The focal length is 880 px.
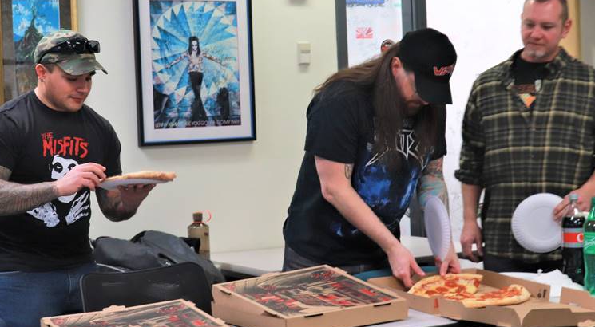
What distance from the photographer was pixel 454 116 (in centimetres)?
560

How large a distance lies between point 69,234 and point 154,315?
0.76 m

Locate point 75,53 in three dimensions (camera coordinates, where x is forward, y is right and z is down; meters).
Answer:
(2.91, -0.73, -0.36)

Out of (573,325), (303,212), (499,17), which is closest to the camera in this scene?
(573,325)

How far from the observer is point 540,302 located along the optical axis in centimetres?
249

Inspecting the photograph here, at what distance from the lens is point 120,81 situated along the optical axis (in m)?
4.13

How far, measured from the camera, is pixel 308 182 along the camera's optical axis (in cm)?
284

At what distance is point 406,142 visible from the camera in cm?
280

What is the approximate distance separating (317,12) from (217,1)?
57cm

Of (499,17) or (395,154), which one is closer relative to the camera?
(395,154)

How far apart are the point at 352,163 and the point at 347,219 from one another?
172 mm

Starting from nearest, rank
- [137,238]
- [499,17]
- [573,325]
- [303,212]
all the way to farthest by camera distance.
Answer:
[573,325]
[303,212]
[137,238]
[499,17]

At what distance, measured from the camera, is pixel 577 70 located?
10.7 feet

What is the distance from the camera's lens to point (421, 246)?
14.0ft

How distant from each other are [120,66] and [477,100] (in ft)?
5.60

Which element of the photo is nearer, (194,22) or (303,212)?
(303,212)

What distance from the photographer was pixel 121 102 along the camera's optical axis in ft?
13.6

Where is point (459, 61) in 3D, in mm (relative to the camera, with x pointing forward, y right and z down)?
(5489, 1006, -637)

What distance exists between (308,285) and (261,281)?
145 millimetres

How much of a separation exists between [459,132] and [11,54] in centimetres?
293

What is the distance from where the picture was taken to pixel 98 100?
161 inches

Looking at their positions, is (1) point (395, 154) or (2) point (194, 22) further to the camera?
(2) point (194, 22)

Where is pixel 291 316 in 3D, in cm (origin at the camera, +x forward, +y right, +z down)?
(223, -1, 39)
